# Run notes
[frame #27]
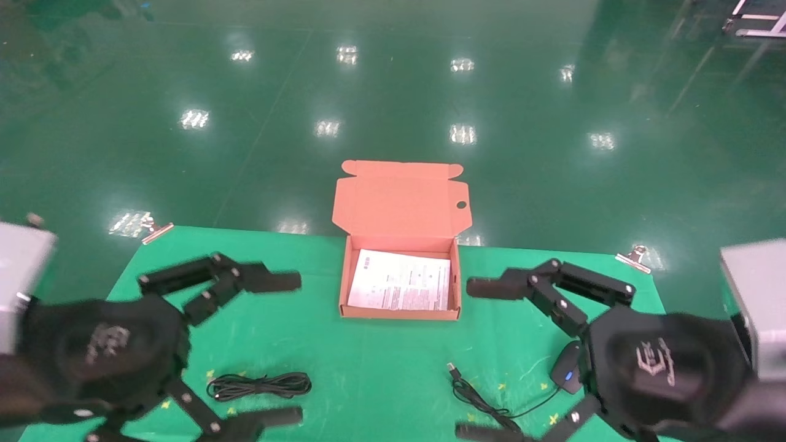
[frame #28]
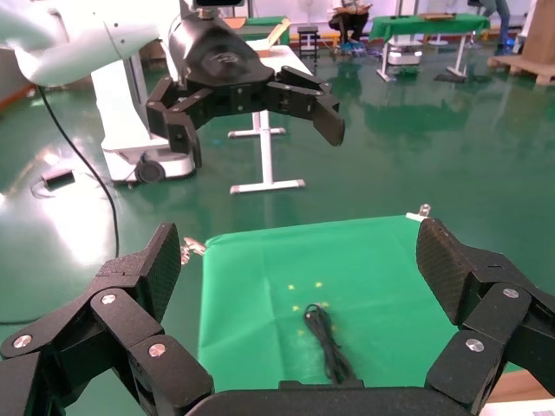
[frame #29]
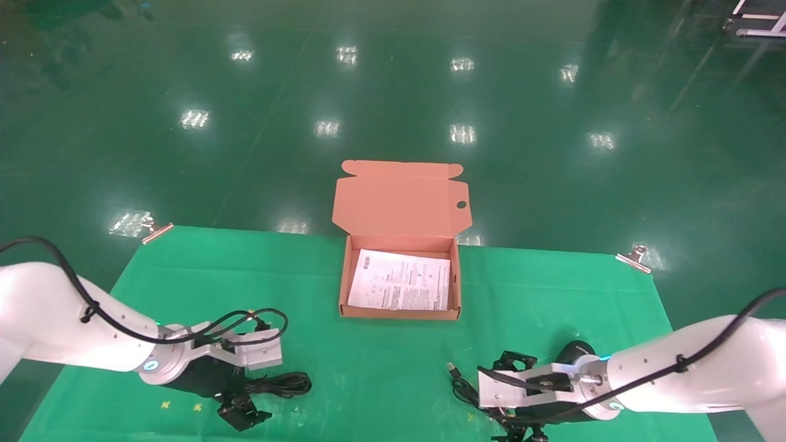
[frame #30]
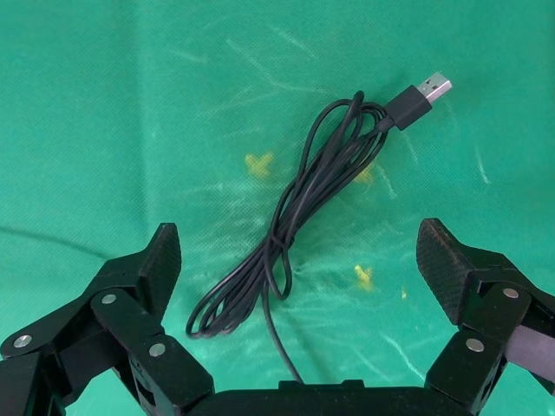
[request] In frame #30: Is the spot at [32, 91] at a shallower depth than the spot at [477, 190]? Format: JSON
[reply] {"answer": true}
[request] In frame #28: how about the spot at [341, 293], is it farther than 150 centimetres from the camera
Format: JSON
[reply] {"answer": false}
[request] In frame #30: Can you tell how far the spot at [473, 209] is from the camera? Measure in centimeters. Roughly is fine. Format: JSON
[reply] {"answer_cm": 22}
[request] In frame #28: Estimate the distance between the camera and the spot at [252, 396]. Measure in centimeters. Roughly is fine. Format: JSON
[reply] {"answer_cm": 7}
